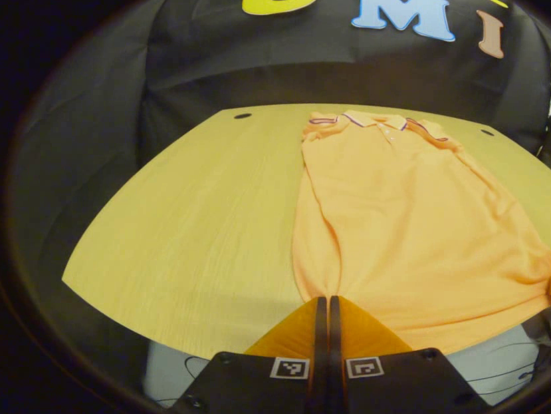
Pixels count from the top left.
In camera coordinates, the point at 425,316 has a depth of 117 mm.
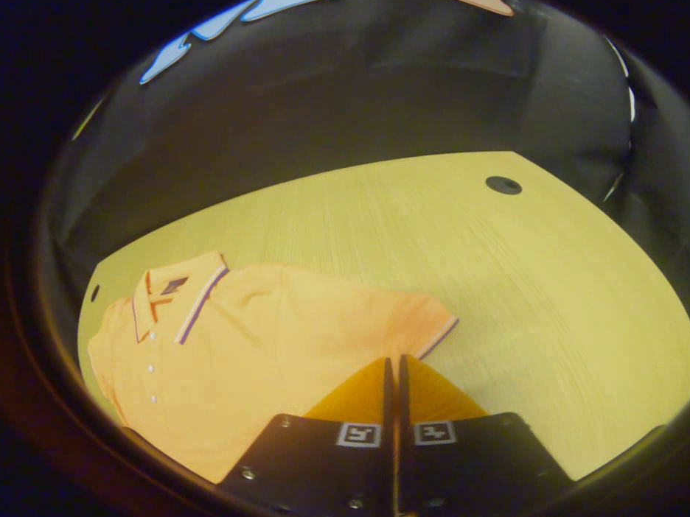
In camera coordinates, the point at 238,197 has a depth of 352 mm.
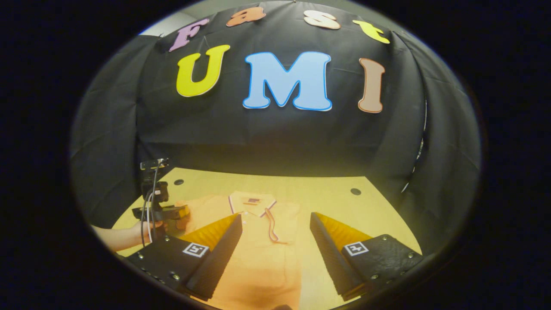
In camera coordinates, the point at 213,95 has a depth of 492 mm.
